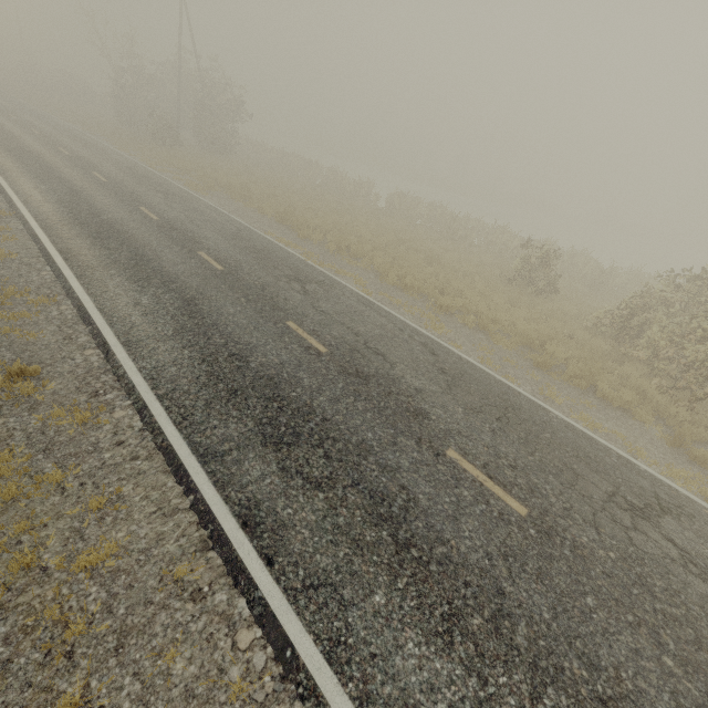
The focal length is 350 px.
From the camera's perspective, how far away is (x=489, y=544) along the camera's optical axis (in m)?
4.96

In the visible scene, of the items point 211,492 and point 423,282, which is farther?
point 423,282

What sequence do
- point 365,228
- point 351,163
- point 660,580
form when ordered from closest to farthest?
point 660,580 < point 365,228 < point 351,163

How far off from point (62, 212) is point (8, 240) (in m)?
2.67

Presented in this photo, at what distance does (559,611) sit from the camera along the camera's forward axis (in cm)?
439

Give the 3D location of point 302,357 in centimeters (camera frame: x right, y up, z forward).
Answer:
(-113, -9, 780)

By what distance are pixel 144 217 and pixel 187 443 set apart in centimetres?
1152

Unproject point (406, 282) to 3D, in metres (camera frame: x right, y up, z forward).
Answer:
(2.01, 2.73, 13.52)

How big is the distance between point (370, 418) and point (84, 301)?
703 centimetres

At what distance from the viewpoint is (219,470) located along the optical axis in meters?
5.15

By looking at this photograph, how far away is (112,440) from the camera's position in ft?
17.6

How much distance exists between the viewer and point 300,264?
12.9 meters

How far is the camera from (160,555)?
423 centimetres

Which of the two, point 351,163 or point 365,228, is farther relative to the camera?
point 351,163

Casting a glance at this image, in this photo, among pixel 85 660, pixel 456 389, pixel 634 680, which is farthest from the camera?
pixel 456 389

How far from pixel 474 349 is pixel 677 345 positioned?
653 cm

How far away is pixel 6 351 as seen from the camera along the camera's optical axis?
648cm

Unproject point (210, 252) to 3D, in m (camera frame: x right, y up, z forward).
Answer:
(-4.77, 3.37, 11.78)

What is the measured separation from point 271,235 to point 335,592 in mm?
14318

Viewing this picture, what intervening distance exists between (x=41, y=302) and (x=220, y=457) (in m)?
6.20

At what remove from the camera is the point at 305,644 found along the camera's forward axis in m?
3.68

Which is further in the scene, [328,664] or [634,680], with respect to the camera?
[634,680]

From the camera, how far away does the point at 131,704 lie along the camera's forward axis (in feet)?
10.4
